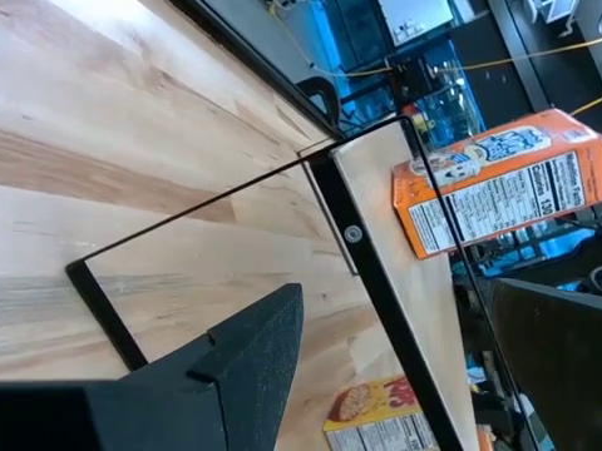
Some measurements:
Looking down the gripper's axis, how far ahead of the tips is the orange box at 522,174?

0.119 meters

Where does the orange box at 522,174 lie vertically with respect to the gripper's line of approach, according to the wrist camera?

Up 0.008 meters

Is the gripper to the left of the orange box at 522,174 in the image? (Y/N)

Y

